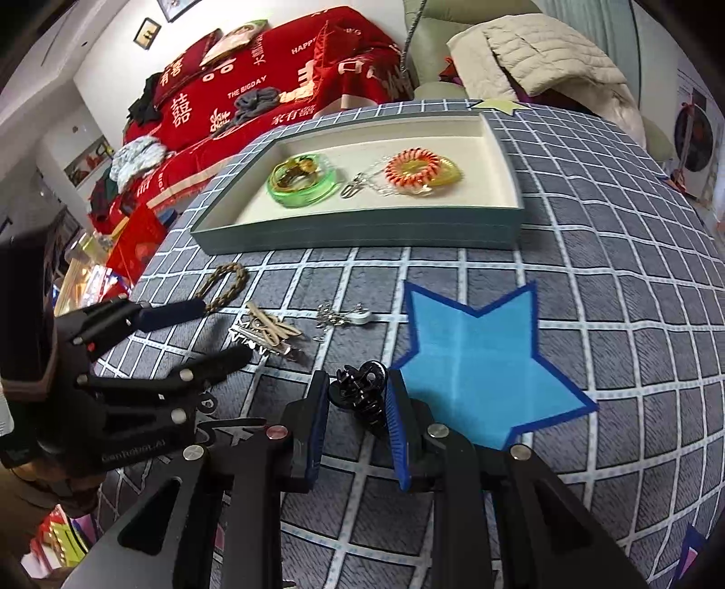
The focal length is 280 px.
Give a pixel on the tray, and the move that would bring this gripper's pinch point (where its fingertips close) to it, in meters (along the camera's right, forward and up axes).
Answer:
(362, 236), offset (0.005, 0.066, 0.089)

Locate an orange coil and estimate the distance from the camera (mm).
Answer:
(414, 168), 218 mm

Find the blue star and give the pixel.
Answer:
[475, 362]

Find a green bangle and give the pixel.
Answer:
[302,180]

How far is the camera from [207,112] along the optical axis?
1352 mm

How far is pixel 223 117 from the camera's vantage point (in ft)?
4.441

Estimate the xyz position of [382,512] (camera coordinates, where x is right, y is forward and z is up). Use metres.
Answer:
(0.013, 0.105, -0.095)

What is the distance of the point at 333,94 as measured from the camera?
0.767 metres

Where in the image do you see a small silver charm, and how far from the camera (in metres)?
(346, 316), 0.168 metres

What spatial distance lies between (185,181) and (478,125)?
5.017 ft

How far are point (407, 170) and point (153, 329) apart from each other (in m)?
0.240

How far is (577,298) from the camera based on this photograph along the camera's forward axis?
0.439 ft

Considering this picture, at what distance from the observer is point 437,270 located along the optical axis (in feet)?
0.573

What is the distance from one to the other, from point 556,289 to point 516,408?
8.2cm

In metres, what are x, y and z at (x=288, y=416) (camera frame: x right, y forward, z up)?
(-0.022, 0.085, -0.035)

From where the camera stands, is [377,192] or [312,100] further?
[312,100]

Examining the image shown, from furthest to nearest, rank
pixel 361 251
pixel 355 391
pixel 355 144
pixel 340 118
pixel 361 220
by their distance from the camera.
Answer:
pixel 340 118, pixel 355 144, pixel 361 251, pixel 361 220, pixel 355 391

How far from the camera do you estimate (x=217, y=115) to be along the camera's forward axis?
135.5 centimetres

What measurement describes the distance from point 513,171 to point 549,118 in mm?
305

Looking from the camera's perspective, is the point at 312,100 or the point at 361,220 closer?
the point at 361,220

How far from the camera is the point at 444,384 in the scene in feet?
0.437

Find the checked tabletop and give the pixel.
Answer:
(612,317)

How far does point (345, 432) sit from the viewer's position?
0.133m
